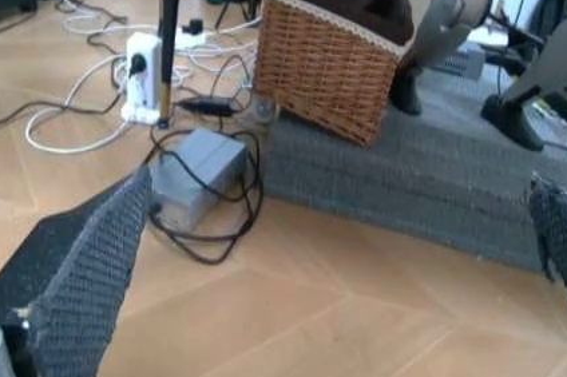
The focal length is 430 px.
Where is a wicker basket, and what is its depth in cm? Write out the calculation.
Location: (324, 66)
Edge pixels: (260, 40), (387, 97)
Size in the image = √((387 - 260)² + (97 - 40)²) = 139 px
Physical size ≈ 28.7 cm
Depth = focal length · physical size / size in the image = 430 · 28.7 / 139 = 88.8 cm
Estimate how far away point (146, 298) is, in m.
0.689
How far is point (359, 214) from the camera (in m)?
0.951
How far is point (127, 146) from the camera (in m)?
1.029
